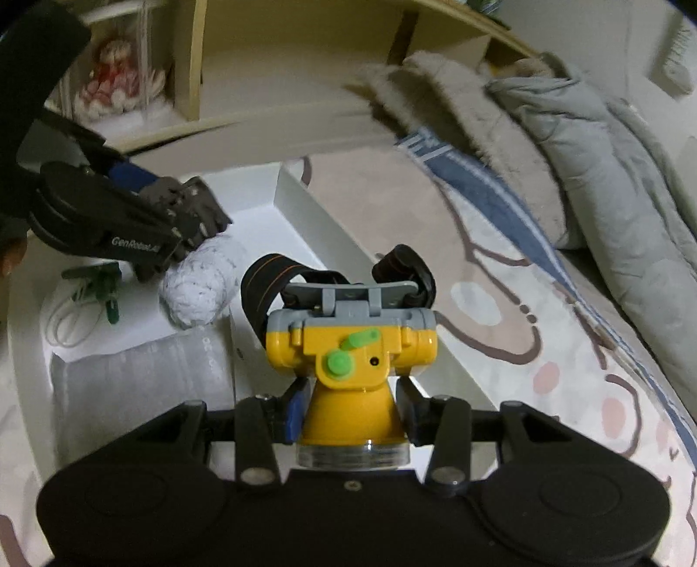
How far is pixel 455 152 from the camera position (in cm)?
46.2

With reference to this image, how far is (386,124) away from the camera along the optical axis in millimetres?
569

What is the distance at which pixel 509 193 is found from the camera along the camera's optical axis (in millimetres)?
423

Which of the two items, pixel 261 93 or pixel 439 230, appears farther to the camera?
pixel 261 93

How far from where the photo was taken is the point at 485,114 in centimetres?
42.2

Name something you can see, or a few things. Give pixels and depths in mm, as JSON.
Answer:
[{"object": "headlamp", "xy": [351, 349], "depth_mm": 112}, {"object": "green clip", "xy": [103, 284], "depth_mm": 195}, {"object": "white box", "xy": [305, 205], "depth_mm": 292}]

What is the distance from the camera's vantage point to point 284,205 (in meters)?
0.314

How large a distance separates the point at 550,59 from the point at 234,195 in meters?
0.593

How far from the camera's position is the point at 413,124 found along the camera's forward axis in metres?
0.510

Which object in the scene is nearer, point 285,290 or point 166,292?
point 285,290

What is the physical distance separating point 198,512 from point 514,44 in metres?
1.096

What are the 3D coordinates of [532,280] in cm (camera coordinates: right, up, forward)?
(22.2, 2.8, 36.4)

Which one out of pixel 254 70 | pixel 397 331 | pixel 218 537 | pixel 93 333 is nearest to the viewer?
pixel 218 537

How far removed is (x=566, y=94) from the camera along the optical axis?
13.47 inches

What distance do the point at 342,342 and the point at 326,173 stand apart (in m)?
0.302

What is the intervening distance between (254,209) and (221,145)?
0.175 meters

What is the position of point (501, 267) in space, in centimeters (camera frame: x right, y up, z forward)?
(17.8, 4.3, 36.8)

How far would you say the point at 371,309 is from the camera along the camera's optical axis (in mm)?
125
